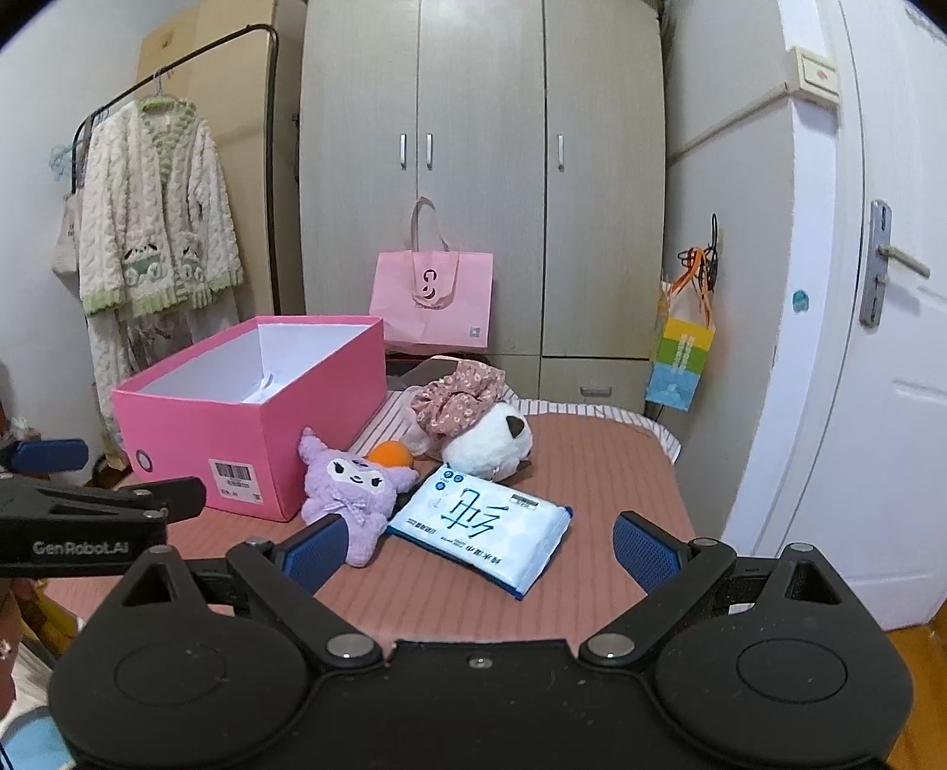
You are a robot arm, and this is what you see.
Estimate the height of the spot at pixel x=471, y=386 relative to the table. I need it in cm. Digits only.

9.5

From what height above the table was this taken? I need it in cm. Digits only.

23.3

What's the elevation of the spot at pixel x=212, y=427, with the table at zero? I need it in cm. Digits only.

9.2

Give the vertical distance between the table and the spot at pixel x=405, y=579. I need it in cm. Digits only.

0.0

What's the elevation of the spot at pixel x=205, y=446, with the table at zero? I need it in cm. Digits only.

7.3

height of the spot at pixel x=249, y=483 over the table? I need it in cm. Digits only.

4.2

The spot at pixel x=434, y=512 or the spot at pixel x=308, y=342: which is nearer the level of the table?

spot at pixel x=434, y=512

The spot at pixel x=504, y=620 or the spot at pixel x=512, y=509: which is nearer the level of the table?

spot at pixel x=504, y=620

